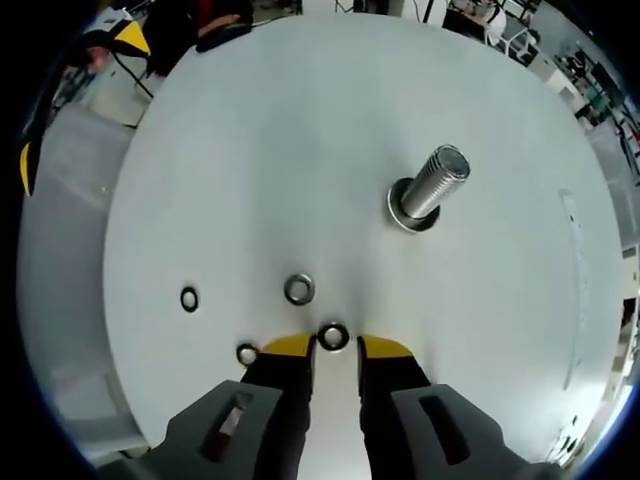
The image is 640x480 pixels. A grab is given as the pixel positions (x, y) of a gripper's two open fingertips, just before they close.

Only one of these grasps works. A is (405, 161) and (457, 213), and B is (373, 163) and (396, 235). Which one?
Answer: A

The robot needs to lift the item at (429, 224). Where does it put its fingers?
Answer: [[397, 165], [453, 220]]

